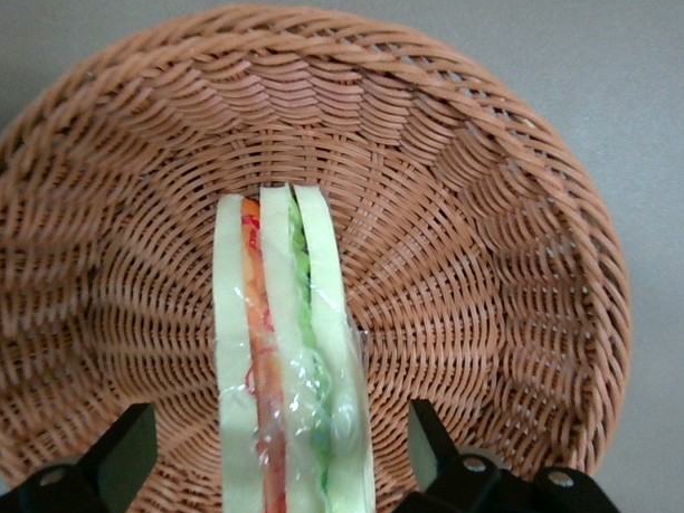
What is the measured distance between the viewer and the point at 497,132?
0.514 ft

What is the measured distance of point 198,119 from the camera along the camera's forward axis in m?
0.187

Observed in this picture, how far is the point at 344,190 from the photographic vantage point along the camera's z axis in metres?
0.203

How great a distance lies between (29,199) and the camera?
0.577 ft

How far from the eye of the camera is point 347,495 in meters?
0.140

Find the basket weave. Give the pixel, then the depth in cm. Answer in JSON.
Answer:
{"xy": [484, 216], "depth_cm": 20.1}

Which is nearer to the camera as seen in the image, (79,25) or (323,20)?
(323,20)

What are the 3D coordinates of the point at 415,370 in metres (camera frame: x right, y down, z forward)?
(0.039, 0.060, 0.228)

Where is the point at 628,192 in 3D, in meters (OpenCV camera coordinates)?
(0.145, -0.032, 0.219)

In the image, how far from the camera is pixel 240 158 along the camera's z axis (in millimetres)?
201

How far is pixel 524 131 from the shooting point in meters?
0.157

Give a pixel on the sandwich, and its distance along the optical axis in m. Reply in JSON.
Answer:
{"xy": [283, 361], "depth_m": 0.150}

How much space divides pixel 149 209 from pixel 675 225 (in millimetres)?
266

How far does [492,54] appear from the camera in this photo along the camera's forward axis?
204 millimetres

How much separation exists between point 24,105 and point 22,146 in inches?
2.75

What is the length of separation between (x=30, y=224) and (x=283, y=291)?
0.114 m

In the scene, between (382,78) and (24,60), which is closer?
(382,78)

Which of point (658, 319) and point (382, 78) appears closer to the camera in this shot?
point (382, 78)

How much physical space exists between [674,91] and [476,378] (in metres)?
0.169
